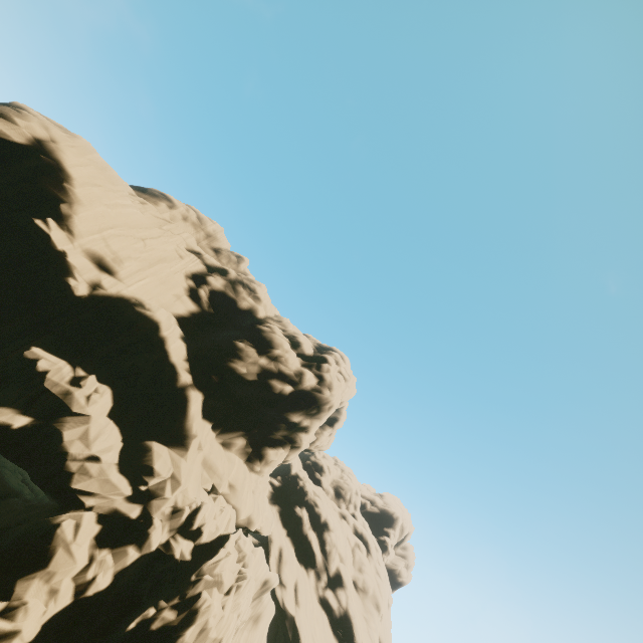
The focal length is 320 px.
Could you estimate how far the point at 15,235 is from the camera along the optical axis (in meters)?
19.2

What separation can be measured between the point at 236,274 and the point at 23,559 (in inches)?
1085

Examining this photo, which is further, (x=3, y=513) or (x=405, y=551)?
(x=405, y=551)

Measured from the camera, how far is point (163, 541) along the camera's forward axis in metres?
16.5

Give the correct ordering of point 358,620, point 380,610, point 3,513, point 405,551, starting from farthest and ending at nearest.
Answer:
1. point 405,551
2. point 380,610
3. point 358,620
4. point 3,513

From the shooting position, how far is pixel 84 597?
13.8 metres

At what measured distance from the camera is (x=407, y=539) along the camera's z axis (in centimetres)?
7606

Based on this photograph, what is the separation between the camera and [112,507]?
1545 cm

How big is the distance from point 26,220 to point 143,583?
21540 millimetres

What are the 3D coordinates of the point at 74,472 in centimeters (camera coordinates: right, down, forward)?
(-1186, 727, 1545)

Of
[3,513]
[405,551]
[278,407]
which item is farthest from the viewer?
[405,551]

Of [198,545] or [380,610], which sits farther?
[380,610]

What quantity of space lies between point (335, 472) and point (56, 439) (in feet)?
159

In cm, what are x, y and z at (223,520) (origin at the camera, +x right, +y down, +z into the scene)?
(-589, 1199, 1933)

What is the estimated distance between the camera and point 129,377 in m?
21.0

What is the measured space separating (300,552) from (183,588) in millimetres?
27343

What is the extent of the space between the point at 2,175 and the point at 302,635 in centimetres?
4248

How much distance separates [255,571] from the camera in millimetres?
21172

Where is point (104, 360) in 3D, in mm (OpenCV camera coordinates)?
(-14121, 2523, 20969)

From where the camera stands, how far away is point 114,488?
1588 centimetres

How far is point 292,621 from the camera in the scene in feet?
98.7

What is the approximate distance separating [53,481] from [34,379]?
18.6 ft

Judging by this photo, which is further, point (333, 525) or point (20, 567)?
point (333, 525)
